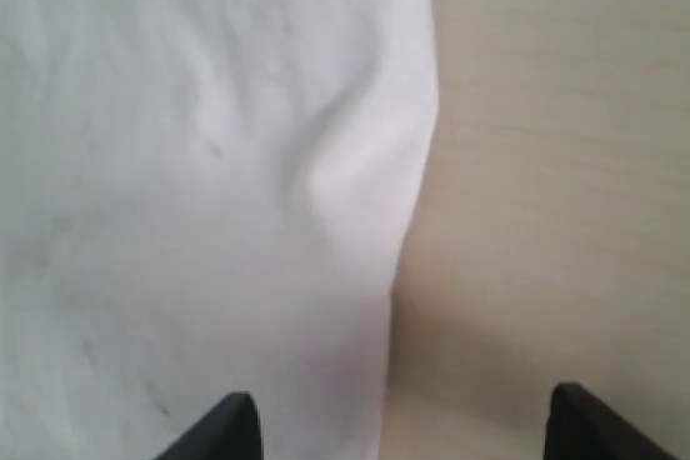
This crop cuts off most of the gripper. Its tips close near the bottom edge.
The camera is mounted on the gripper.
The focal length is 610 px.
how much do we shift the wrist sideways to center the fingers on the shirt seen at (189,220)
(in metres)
left 0.065 meters
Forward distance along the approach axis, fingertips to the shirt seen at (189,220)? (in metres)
0.082 meters
